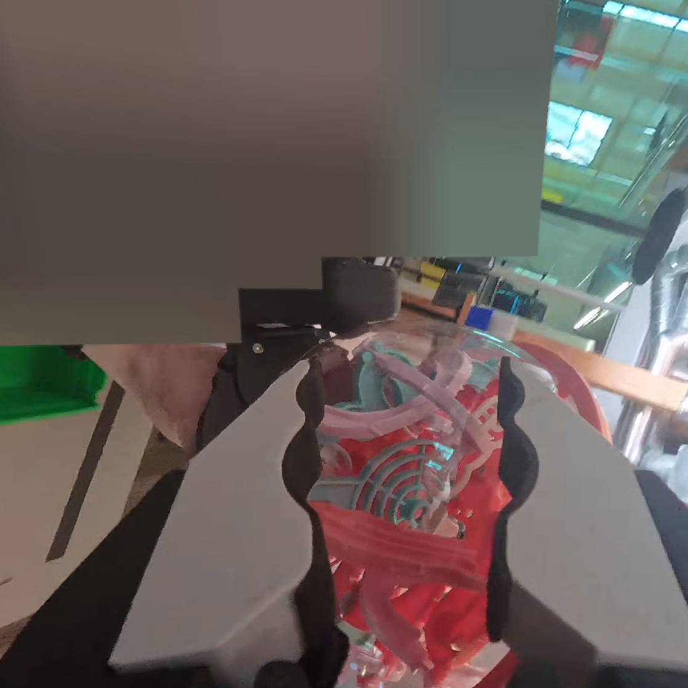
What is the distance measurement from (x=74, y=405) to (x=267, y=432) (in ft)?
2.951

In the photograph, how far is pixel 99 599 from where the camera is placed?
0.226ft

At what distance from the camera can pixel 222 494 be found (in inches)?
3.38

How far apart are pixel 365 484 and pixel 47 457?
1018 mm

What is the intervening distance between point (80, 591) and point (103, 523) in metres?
1.293

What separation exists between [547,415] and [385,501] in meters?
0.063

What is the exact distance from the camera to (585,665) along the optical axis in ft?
0.179

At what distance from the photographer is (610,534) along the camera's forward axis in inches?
2.73

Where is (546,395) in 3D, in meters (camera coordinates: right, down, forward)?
(0.048, 0.013, 0.108)

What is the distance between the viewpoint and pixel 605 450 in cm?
8.8

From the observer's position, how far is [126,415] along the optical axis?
1.160m

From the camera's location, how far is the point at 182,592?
0.068 meters

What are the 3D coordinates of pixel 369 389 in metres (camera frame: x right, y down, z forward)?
(0.010, 0.017, 0.162)

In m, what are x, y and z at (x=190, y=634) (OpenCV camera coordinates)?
(-0.019, 0.038, 0.062)

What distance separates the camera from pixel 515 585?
0.209 ft

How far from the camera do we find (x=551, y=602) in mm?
60
